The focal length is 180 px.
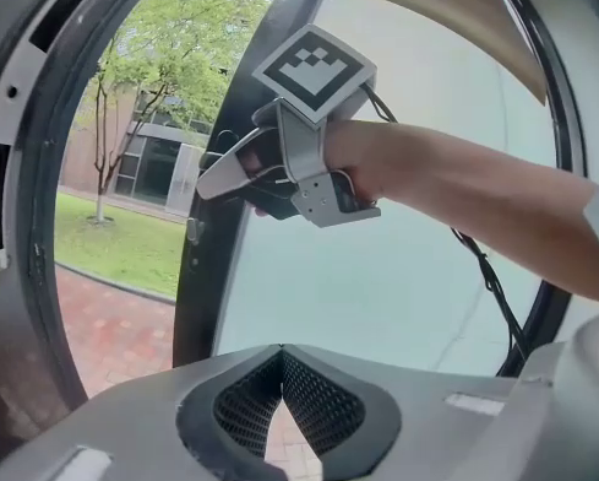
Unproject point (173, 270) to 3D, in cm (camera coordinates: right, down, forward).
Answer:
(-166.3, 39.9, 209.0)

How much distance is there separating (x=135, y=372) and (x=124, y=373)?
0.230ft

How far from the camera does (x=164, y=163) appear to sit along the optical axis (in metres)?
5.476

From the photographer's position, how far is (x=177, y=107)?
11.438 ft

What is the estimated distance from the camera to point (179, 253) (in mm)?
2687

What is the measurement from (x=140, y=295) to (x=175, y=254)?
1305 millimetres

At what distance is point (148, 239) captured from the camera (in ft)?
8.924

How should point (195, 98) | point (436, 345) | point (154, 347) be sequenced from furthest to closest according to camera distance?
point (195, 98), point (154, 347), point (436, 345)

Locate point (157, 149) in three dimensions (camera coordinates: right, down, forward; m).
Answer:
(-5.157, -3.463, 5.256)

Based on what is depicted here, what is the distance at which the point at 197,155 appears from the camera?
5710 millimetres

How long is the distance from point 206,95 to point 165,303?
3398mm

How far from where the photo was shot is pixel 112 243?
2.006 meters

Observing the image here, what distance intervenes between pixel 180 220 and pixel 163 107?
3396 millimetres

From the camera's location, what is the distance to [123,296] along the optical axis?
1.259m

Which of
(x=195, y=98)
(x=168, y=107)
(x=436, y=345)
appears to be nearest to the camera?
(x=436, y=345)

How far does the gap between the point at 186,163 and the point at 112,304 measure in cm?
621.8

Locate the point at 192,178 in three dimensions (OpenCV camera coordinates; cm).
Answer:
(-382.5, -229.5, 586.0)

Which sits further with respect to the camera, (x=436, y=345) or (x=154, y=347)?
(x=154, y=347)

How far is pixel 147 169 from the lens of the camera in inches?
209.68

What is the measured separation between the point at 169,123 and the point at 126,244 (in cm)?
563.2

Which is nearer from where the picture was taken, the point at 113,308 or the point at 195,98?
the point at 113,308

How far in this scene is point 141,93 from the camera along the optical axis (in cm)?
258.2
